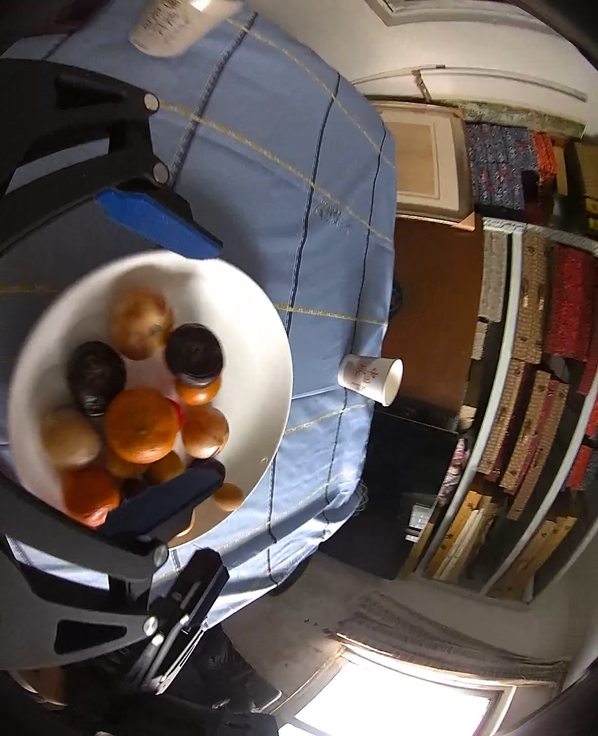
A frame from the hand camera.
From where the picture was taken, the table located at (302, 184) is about 27.9 cm away.
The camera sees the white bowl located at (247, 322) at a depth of 24.2 cm.
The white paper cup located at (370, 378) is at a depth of 40.2 cm.
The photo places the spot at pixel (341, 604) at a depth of 111.5 cm.
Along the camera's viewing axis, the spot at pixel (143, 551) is 6.0 cm out.
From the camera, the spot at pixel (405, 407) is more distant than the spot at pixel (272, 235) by 92.7 cm.
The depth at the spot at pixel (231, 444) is 28.2 cm.
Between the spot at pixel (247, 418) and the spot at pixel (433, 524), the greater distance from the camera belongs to the spot at pixel (433, 524).
